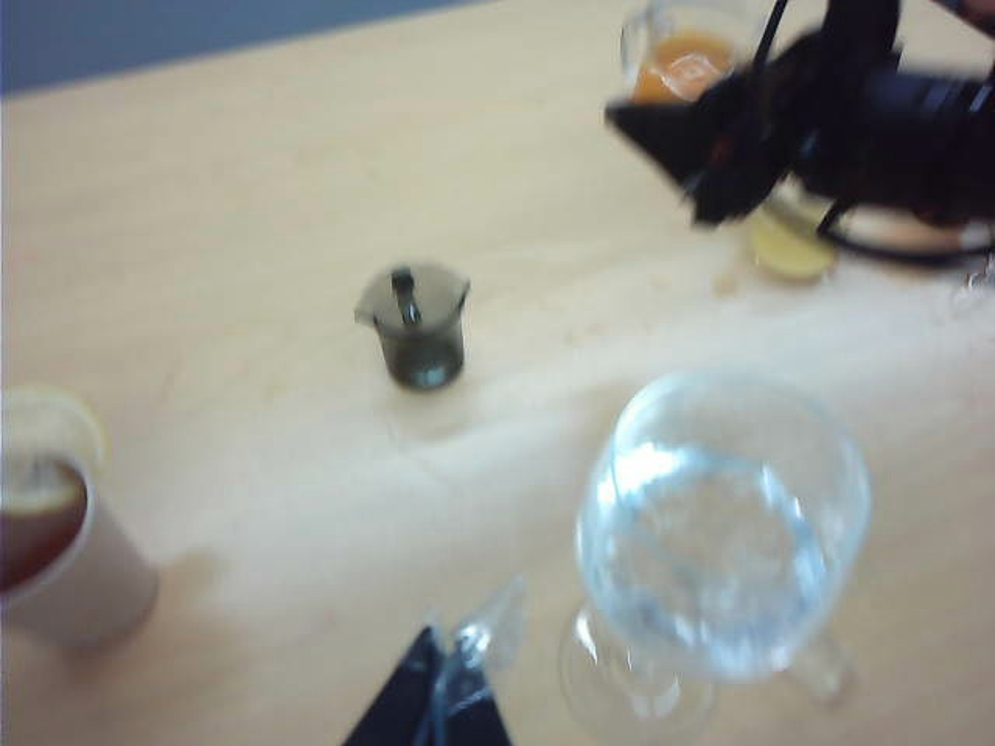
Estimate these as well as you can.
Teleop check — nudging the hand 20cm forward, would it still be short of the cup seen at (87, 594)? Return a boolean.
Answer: False
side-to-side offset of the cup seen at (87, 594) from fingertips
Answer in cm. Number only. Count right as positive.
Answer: -17.6
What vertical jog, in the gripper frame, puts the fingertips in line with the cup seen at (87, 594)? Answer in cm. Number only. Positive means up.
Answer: -15.3
